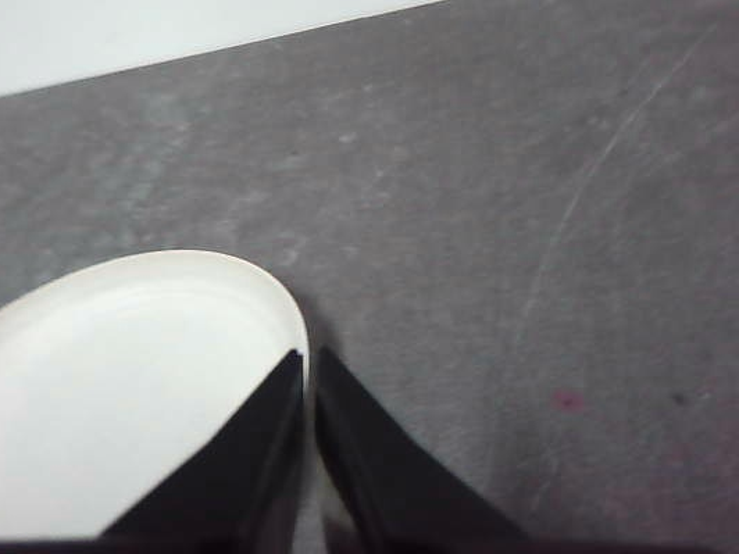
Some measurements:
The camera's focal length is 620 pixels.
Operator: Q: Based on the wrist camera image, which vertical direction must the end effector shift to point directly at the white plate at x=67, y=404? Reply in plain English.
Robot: In the camera picture, the vertical way to aim at the white plate at x=67, y=404 is down.
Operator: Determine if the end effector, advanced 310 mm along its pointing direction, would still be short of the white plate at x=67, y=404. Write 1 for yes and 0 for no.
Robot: 0
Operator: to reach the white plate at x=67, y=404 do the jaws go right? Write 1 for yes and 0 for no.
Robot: 0
